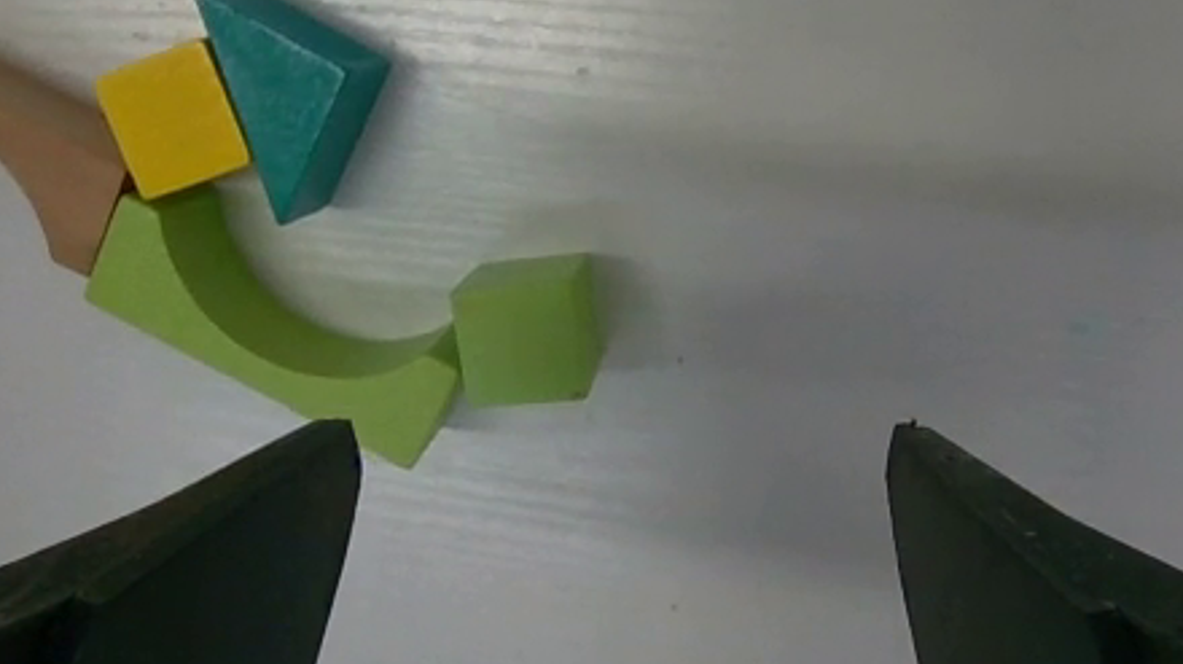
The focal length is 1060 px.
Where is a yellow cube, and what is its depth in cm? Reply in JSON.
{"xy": [165, 100], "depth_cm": 19.8}
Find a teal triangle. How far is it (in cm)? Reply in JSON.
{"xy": [302, 81], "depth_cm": 19.4}
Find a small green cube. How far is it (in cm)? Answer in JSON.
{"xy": [531, 337], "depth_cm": 20.5}
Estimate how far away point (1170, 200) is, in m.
0.21
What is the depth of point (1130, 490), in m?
0.23
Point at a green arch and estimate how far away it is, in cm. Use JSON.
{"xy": [170, 275], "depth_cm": 20.8}
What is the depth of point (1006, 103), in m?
0.21
